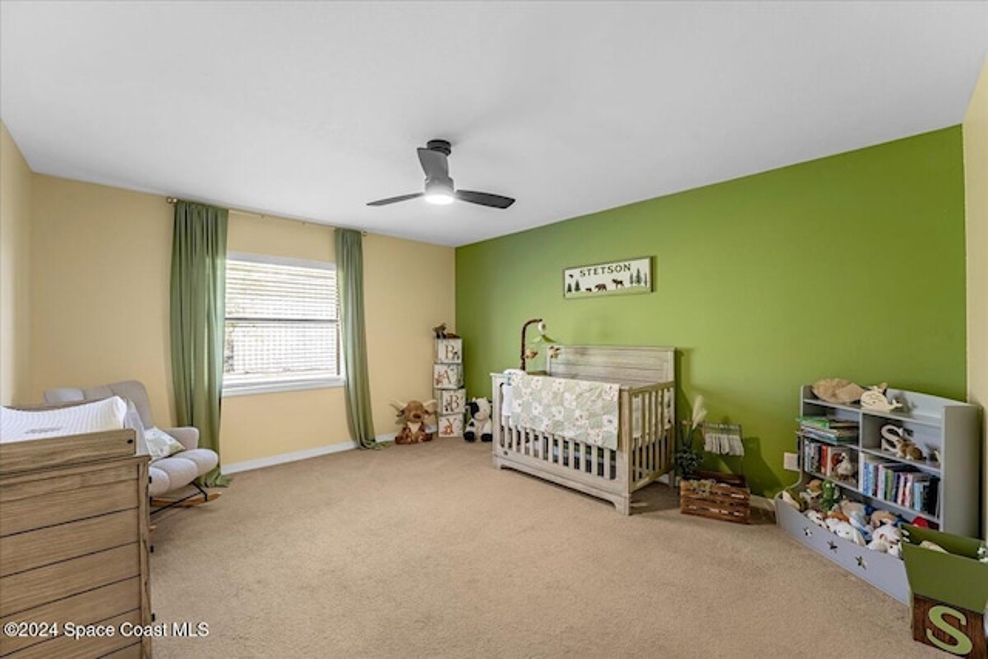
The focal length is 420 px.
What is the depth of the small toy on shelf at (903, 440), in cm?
234.2
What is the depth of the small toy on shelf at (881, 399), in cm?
241.6
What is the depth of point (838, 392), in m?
2.61
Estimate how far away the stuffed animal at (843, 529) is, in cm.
229.7
